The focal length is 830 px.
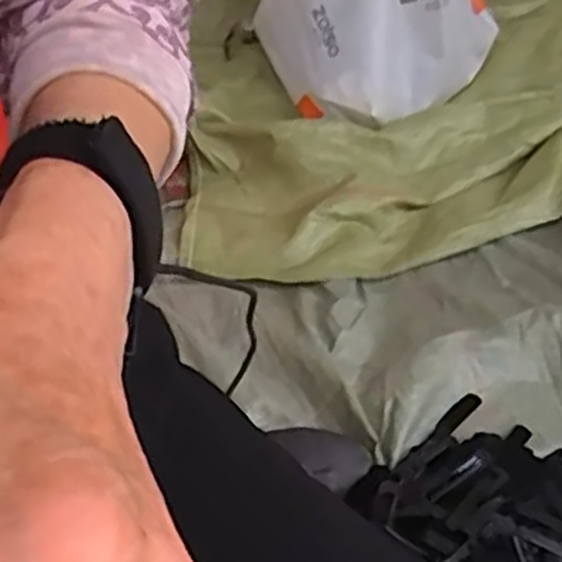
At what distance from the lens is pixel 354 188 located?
996 millimetres

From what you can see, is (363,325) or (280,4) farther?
(280,4)

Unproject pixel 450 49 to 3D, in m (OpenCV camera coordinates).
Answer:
(0.219, -0.299, 1.114)

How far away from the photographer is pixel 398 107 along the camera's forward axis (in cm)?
114.1

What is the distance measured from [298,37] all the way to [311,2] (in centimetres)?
4.7

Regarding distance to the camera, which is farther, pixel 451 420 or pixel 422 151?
pixel 422 151

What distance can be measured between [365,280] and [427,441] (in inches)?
8.99

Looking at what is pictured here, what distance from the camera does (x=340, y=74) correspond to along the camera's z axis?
105.7 centimetres

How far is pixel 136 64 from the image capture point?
288mm

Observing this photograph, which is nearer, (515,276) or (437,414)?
(437,414)

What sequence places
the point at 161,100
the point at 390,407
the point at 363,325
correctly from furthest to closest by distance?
the point at 363,325, the point at 390,407, the point at 161,100

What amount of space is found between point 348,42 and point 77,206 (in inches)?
34.58

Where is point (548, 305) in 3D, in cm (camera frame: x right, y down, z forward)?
(28.6, 2.8, 89.6)

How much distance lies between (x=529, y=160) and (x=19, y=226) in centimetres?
91.7

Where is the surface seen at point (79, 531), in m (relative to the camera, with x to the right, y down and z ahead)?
(-0.035, 0.043, 0.139)

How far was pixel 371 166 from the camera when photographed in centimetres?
102.4

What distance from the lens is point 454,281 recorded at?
3.074ft

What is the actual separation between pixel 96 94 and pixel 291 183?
29.79 inches

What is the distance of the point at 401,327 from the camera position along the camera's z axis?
0.910 m

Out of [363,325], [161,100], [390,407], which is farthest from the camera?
[363,325]

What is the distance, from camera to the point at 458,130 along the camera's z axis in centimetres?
109.2

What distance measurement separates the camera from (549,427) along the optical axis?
0.809m

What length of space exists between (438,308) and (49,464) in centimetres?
79.4
